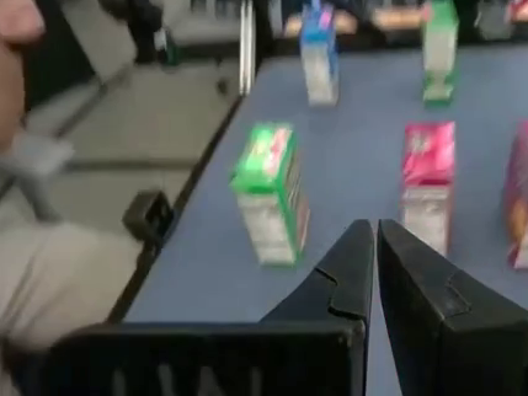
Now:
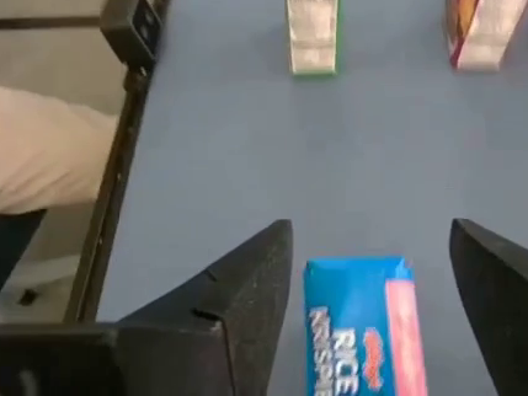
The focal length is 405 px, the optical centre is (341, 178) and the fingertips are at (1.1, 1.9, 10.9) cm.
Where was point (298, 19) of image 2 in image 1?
[255, 227]
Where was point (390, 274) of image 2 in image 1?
out of view
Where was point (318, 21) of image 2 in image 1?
[271, 228]
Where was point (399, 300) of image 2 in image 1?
out of view
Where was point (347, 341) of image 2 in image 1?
out of view
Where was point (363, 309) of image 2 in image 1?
out of view
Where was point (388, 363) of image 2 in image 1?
out of view
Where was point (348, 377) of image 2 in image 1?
out of view
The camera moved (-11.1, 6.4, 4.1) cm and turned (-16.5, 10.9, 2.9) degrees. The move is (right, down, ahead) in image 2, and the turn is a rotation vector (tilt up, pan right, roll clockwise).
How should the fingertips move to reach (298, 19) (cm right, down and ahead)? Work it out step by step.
Match in image 1: (255, 227)
Lens distortion: small
Corrected for the turn = (255, 227) rotated by (16.5, -10.9, -2.9) degrees = (169, 115)
Disparity in x = 169 - 298 = -129 px
Pixels from centre = 169 - 341 = -172 px
Depth = (focal length * move right - pixels from centre * move ahead) / disparity = (405 * (-11.1) - (-172) * 4.1) / (-129) = (-4495.5 - (-705.2)) / (-129) = -3790.3 / (-129) = 29.4 cm
Right of the camera = (x - centre x) * depth / focal length = (298 - 341) * 29.4 / 405 = -3.1 cm
Down from the camera = (y - centre y) * depth / focal length = (19 - 178) * 29.4 / 405 = -11.5 cm
From the fingertips = (right, down, depth) - fingertips = (-3.1, -11.5, 29.4) - (1.1, 1.9, 10.9) = (-4.2, -13.4, 18.5) cm
Is that point where the fingertips would close? no
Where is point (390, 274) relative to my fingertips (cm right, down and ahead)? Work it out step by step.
Match in image 1: out of view, so can't triangulate
Depth by eye ≈ 13.9 cm
Right of the camera = (x - centre x) * depth / focal length = (390 - 341) * 13.9 / 405 = 1.7 cm
Down from the camera = (y - centre y) * depth / focal length = (274 - 178) * 13.9 / 405 = 3.3 cm
From the fingertips = (right, down, depth) - fingertips = (1.7, 3.3, 13.9) - (1.1, 1.9, 10.9) = (0.6, 1.4, 3.0) cm
Is that point where the fingertips would close? no
